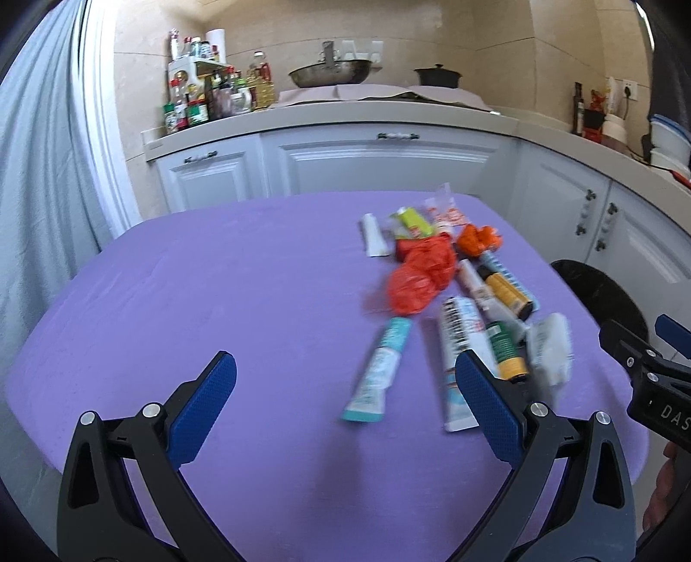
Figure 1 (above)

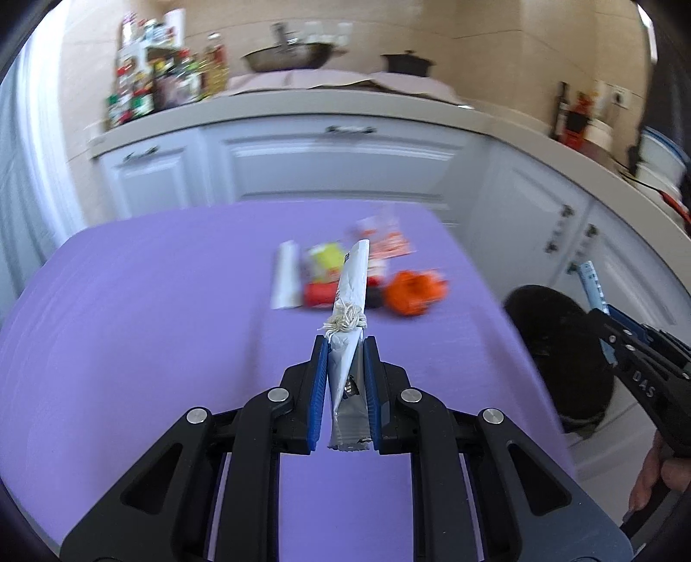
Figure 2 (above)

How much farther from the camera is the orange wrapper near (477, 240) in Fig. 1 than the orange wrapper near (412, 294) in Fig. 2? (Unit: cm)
4.4 centimetres
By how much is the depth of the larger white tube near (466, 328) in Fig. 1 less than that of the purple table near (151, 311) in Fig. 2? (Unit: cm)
5.0 centimetres
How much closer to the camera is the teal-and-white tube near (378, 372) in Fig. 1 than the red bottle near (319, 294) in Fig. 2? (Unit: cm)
6.7 centimetres
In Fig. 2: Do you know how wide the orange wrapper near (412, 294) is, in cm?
around 4.0 centimetres
